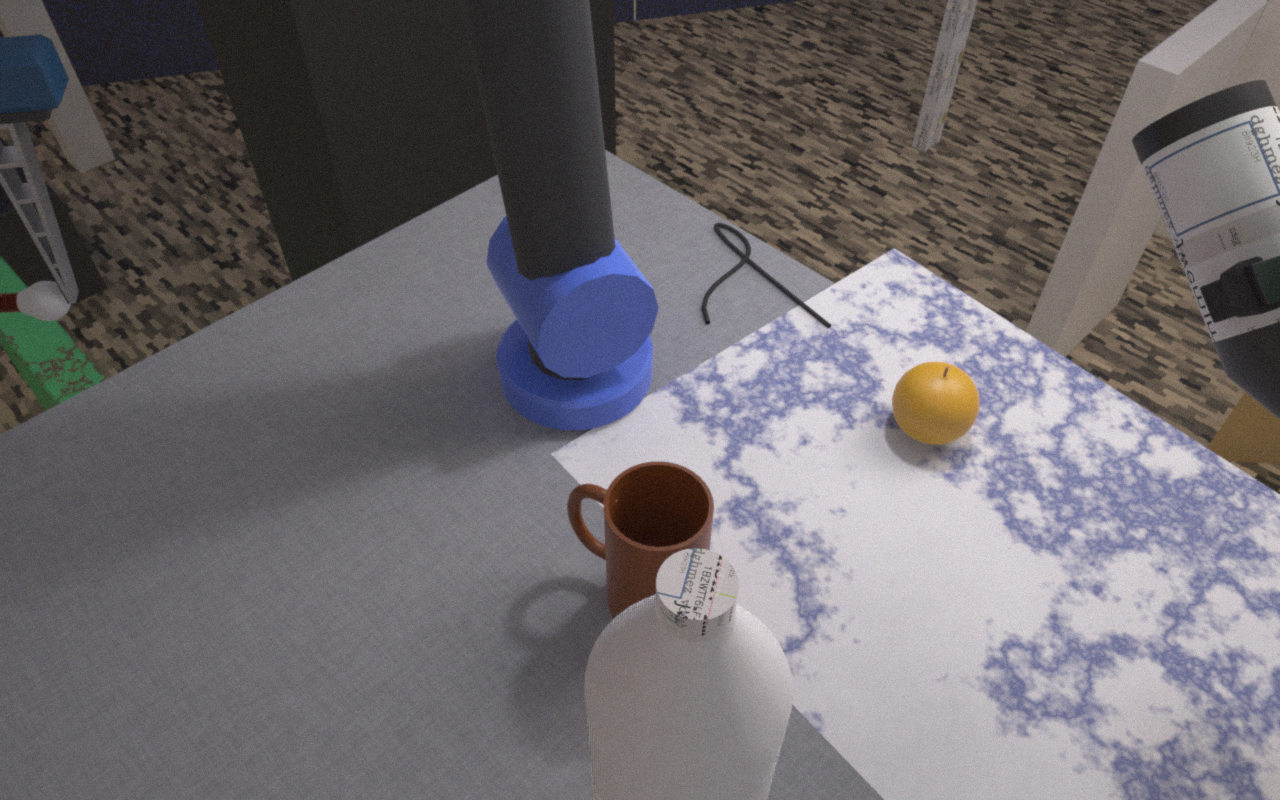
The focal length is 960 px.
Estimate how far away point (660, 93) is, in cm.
297.5
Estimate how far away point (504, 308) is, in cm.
90.6
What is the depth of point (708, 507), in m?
0.617
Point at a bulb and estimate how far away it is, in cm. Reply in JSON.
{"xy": [37, 301], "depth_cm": 56.8}
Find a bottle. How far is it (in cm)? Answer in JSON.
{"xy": [687, 692], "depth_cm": 36.0}
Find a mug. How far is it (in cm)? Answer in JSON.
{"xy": [647, 519], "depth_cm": 67.8}
